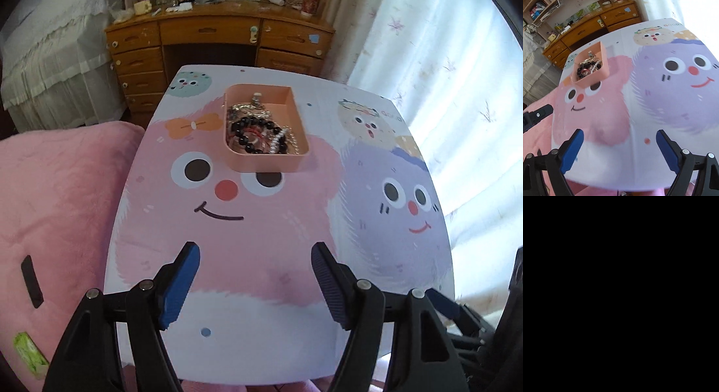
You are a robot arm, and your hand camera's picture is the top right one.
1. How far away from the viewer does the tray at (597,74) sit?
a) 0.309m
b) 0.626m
a
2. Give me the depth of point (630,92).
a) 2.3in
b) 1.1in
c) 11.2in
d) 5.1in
c
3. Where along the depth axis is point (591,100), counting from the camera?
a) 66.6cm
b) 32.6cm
b
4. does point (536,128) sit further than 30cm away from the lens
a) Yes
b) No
a
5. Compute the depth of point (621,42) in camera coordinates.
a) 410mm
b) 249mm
a
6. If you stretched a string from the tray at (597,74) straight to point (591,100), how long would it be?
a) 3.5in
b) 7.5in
a
